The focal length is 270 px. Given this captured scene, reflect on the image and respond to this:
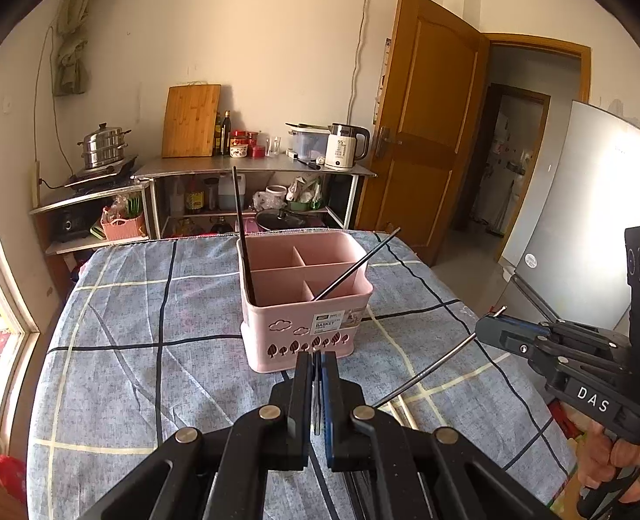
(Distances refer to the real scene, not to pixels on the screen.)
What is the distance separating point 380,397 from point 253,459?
29.3cm

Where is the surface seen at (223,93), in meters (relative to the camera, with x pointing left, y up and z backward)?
(0.557, 0.997, -1.289)

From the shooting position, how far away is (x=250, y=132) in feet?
4.80

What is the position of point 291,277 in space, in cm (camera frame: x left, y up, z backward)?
(3.3, -2.0, -31.2)

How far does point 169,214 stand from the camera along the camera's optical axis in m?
1.38

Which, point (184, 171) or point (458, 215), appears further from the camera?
point (458, 215)

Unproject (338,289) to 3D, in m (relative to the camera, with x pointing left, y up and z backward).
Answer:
(-0.024, -0.038, -0.347)

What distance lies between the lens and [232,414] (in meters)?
0.26

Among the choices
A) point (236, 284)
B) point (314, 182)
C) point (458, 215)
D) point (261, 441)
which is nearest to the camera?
point (261, 441)

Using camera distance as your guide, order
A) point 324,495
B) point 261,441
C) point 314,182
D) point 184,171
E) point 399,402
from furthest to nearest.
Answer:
point 314,182 > point 184,171 > point 399,402 > point 324,495 > point 261,441

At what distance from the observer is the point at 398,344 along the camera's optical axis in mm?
384

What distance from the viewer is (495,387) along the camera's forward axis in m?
0.32

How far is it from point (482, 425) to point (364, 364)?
7.79 inches

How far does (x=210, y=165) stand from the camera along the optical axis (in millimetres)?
1180

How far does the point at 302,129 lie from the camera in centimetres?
135.1

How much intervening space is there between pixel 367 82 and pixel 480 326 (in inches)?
72.98

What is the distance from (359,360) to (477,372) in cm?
20.3

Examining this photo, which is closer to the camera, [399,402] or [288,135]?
[399,402]

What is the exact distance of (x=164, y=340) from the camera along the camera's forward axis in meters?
0.32

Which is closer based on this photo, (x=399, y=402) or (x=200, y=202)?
(x=399, y=402)

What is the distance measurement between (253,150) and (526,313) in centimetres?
157.4

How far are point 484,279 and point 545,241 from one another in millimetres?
1624

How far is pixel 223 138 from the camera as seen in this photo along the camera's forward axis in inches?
54.57
